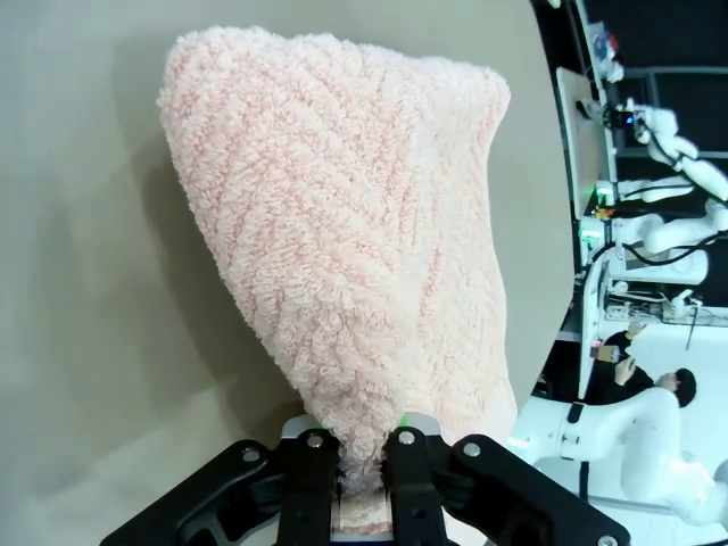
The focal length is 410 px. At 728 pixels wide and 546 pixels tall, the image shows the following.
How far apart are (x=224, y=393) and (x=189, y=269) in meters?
0.05

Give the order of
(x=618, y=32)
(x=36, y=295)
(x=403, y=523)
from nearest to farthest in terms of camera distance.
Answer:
(x=403, y=523), (x=36, y=295), (x=618, y=32)

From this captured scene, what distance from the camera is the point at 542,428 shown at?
695 mm

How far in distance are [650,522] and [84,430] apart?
3.08 metres

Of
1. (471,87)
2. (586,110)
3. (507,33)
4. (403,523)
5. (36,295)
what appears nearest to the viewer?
(403,523)

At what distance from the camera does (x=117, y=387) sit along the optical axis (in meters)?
0.12

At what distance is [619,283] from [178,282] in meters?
2.94

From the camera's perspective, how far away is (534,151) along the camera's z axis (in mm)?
510

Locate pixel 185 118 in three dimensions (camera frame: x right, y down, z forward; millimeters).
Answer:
(-41, -38, 86)

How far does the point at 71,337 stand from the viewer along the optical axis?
0.11 meters

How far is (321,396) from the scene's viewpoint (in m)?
0.11

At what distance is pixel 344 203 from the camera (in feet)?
0.37

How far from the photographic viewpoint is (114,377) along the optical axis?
0.396 feet

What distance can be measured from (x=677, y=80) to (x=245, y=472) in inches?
166.20

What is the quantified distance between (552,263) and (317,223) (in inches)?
22.75

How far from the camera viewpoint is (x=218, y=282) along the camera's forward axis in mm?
155

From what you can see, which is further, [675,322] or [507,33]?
[675,322]

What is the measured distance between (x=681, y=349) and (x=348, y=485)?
399.4 cm

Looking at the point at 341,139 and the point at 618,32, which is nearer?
the point at 341,139

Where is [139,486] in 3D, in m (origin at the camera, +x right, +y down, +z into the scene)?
(-0.084, 0.077, 0.125)

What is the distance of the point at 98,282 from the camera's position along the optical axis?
0.381ft

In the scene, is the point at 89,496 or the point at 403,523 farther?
the point at 89,496

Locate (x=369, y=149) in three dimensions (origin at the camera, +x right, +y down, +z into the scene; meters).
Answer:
(0.002, -0.038, 0.117)
